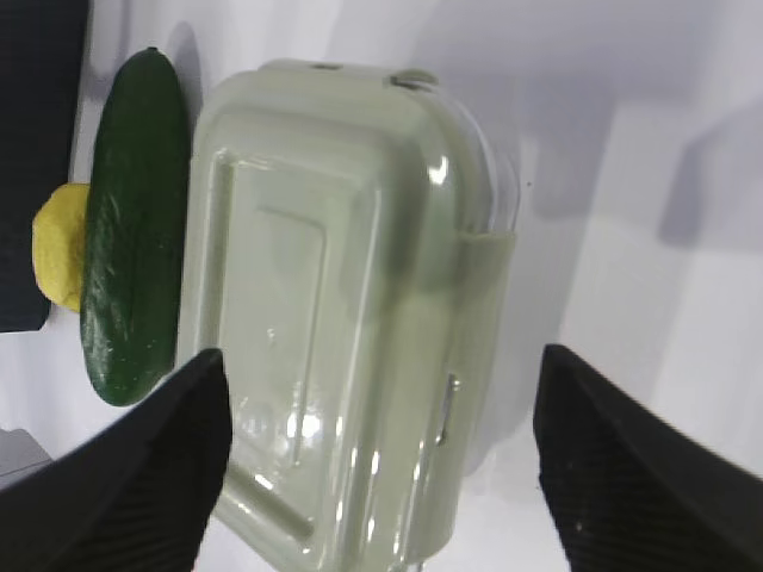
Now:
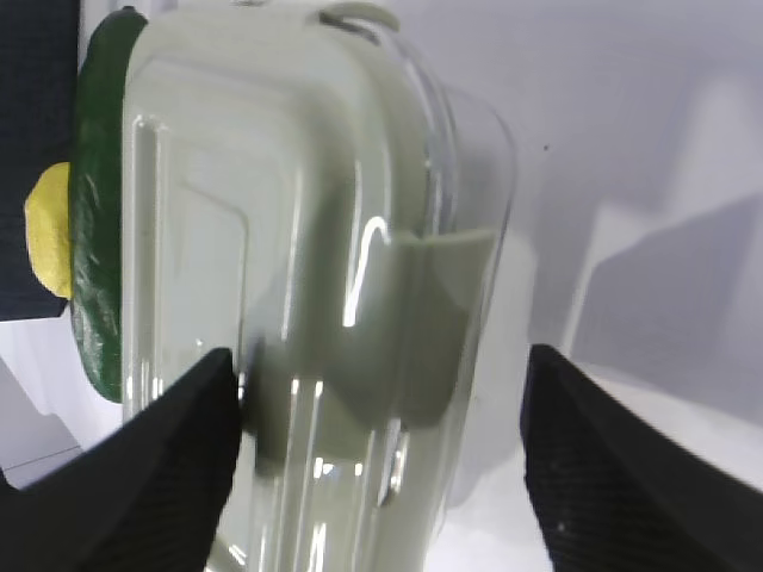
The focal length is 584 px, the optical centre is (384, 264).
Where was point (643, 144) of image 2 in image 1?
[600, 182]
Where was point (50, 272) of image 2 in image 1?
[57, 284]
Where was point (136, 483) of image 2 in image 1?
on the gripper
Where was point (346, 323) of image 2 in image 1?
[406, 303]
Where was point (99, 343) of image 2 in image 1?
[109, 349]
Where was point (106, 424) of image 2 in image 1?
[86, 432]
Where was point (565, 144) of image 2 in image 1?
[543, 180]
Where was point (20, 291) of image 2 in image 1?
[8, 305]
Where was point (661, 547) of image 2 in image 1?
on the gripper
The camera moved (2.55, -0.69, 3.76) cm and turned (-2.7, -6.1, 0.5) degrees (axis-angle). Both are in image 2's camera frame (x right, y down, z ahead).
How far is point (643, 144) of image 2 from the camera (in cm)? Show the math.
In image 1: (600, 182)
Lens distortion: small
Corrected for the turn = (600, 182) rotated by (2.7, 6.1, -0.5) degrees = (675, 147)
Shift in x = 675 − 643 = 32 px
Pixels from centre = 675 − 384 = 291 px
Depth = (focal length × move right − pixels from centre × move ahead) / shift = (584 × 2.55 − 291 × 3.76) / 32 = (1489.2 − 1094.16) / 32 = 395.04 / 32 = 12.3 cm
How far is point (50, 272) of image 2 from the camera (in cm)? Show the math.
In image 1: (57, 284)
Lens distortion: small
Corrected for the turn = (57, 284) rotated by (2.7, 6.1, -0.5) degrees = (135, 259)
Shift in x = 135 − 50 = 85 px
Pixels from centre = 135 − 384 = -249 px
Depth = (focal length × move right − pixels from centre × move ahead) / shift = (584 × 2.55 − (-249) × 3.76) / 85 = (1489.2 − (-936.24)) / 85 = 2425.44 / 85 = 28.5 cm
